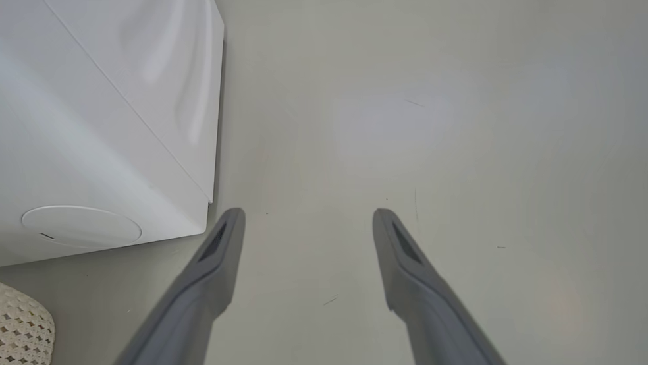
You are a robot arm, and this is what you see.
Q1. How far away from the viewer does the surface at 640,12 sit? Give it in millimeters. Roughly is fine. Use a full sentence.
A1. Along the camera's viewing axis, the surface at 640,12 is 455 mm out.

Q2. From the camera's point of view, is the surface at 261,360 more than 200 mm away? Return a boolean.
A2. True

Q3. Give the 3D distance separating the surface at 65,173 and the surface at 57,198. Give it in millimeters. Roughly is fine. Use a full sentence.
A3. Measured in 3D, the distance from the surface at 65,173 to the surface at 57,198 is 46 mm.

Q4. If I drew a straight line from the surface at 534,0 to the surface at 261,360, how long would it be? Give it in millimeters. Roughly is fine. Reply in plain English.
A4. Straight-line distance, the surface at 534,0 to the surface at 261,360: 622 mm.

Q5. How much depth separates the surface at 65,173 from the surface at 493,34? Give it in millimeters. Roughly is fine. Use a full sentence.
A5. Measured from the camera, the surface at 493,34 sits behind the surface at 65,173 by 249 mm.

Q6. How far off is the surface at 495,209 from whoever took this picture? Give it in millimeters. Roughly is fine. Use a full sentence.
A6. The surface at 495,209 has a depth from the camera of 347 mm.

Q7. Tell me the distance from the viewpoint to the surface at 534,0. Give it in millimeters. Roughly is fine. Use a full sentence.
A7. From the look of it, the surface at 534,0 is 500 mm from the camera.

